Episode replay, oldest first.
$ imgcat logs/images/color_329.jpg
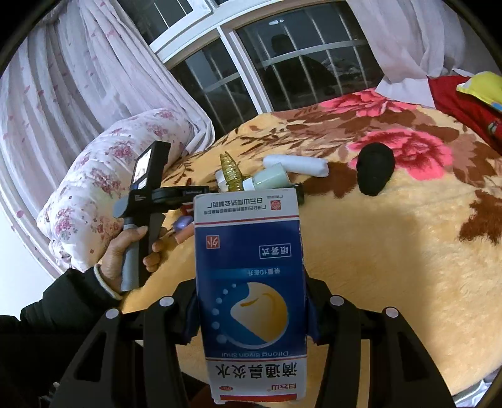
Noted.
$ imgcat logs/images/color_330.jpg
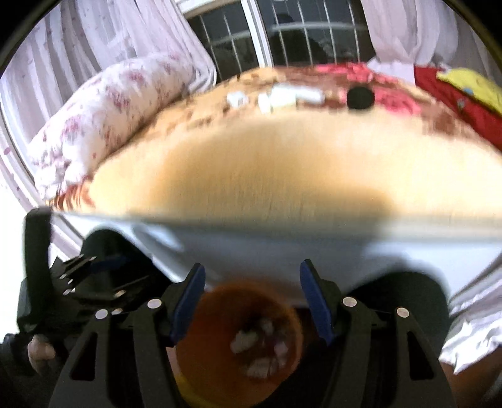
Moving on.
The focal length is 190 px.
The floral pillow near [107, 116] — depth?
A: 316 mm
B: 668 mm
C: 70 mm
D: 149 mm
A: 316 mm
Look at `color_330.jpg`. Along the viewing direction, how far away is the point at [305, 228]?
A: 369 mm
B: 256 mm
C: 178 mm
C: 178 mm
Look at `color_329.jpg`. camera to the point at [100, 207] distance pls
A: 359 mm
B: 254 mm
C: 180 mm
A: 359 mm
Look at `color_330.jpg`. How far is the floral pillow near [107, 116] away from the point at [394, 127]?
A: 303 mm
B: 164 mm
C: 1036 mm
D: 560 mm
D: 560 mm
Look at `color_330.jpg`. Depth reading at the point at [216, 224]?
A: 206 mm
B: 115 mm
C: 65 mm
A: 206 mm
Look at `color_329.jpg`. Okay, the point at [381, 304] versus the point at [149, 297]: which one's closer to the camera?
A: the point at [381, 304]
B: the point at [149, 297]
A: the point at [381, 304]
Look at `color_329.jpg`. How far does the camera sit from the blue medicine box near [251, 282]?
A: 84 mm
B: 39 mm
A: 84 mm
